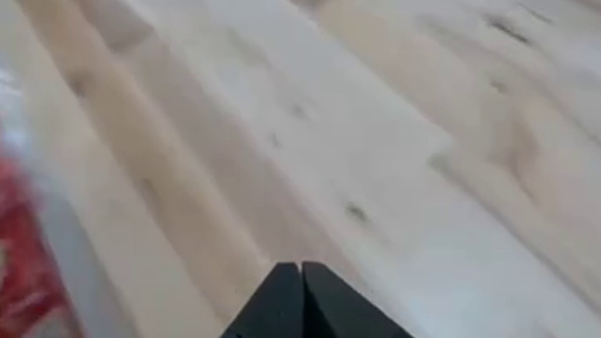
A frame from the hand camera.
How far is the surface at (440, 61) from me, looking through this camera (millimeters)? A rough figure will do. 374 millimetres
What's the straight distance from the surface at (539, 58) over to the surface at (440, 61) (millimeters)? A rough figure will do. 59 millimetres
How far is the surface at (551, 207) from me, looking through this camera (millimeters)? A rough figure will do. 312 millimetres
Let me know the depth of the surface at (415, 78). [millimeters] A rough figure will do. 371 millimetres
